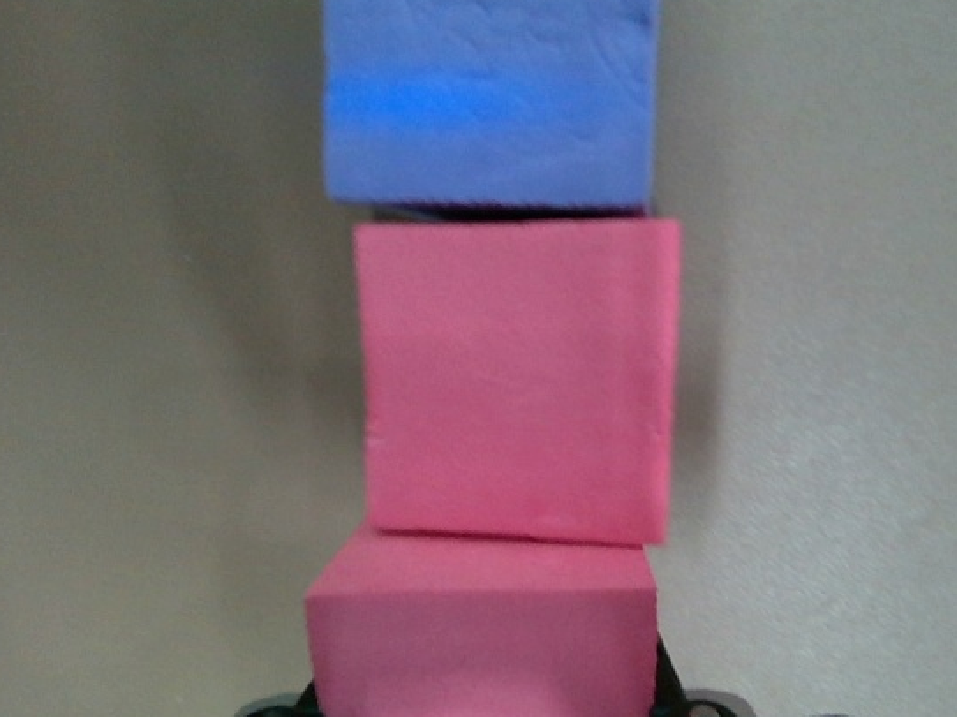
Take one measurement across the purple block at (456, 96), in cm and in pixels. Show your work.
Actual span ≈ 5.3 cm
Endpoints: (323, 96), (654, 96)
Span in the image = 654 - 323 = 331 px
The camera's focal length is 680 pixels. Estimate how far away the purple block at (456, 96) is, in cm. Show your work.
Depth = focal length × actual span / span in the image = 680 × 5.3 / 331 = 10.9 cm
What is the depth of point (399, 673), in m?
0.115
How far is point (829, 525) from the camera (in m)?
0.180
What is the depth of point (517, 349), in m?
0.115
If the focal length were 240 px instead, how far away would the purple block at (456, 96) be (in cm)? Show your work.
Depth = focal length × actual span / span in the image = 240 × 5.3 / 331 = 3.8 cm
